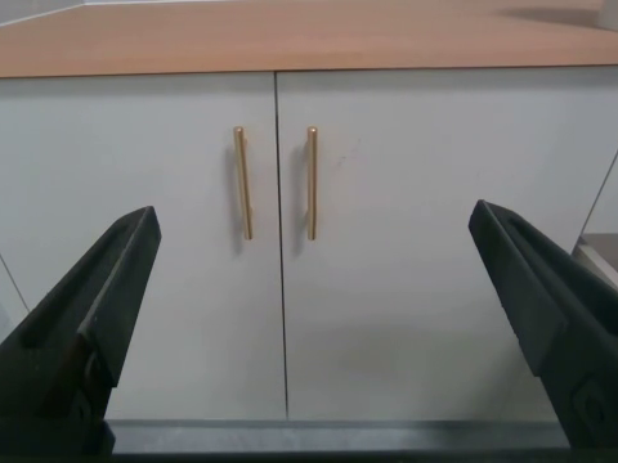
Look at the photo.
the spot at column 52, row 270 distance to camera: 23 inches
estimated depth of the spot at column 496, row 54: 17 inches
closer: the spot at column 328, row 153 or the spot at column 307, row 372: the spot at column 328, row 153
